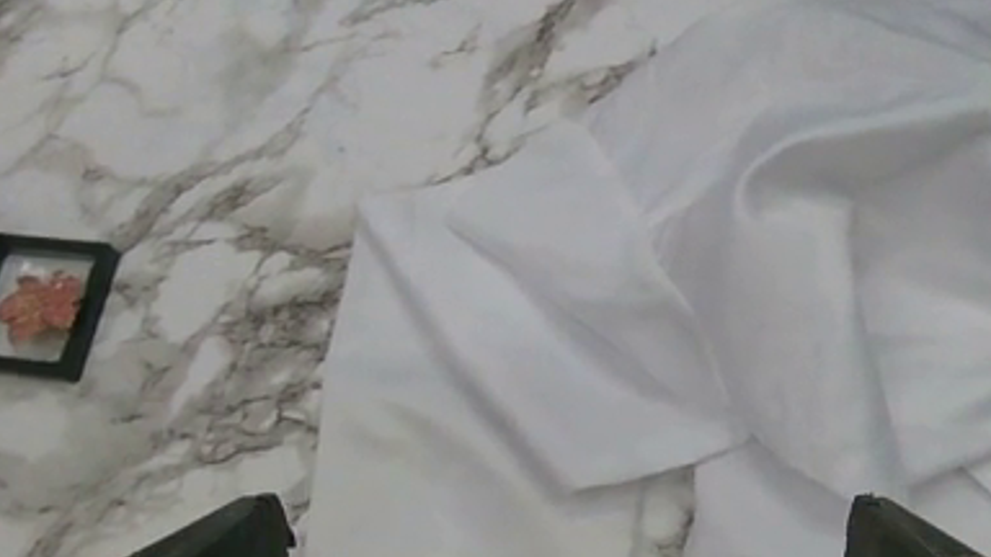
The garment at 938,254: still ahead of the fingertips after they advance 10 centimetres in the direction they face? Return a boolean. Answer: true
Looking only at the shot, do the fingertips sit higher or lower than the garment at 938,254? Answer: lower
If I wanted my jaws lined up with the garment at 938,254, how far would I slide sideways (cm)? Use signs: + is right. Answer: +14.4
